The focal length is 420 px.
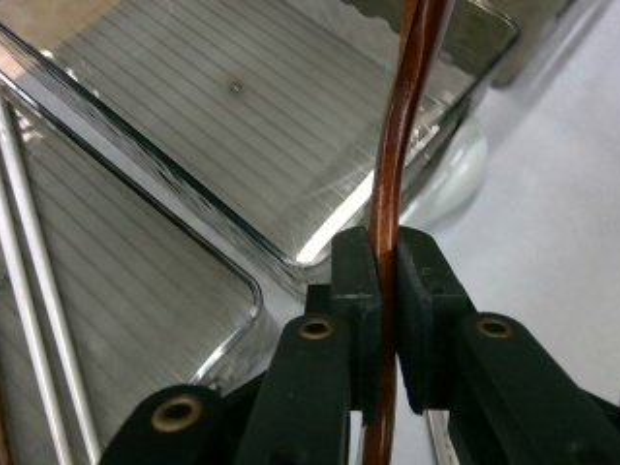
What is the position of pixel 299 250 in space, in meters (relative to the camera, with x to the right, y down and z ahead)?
(-0.005, 0.010, 0.228)

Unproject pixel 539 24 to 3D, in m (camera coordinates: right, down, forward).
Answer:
(0.124, -0.113, 0.216)

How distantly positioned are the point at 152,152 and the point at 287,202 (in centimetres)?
8.2

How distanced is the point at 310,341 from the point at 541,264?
0.654 ft

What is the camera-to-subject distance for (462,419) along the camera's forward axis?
0.071 m

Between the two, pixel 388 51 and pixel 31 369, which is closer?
pixel 31 369

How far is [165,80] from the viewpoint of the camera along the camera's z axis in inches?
10.75

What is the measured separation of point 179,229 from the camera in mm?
236

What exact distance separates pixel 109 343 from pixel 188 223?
0.071 m

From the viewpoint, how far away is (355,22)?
0.282 meters

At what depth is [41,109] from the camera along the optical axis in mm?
265

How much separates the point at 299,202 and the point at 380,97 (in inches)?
3.46

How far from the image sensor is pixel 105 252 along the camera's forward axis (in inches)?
9.18

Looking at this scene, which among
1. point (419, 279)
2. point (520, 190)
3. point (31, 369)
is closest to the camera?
point (419, 279)

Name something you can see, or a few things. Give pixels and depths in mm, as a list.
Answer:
- thin brown handle [386,194]: 95 mm

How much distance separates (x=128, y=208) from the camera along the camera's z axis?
242 millimetres

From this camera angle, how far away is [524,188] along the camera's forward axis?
238 millimetres
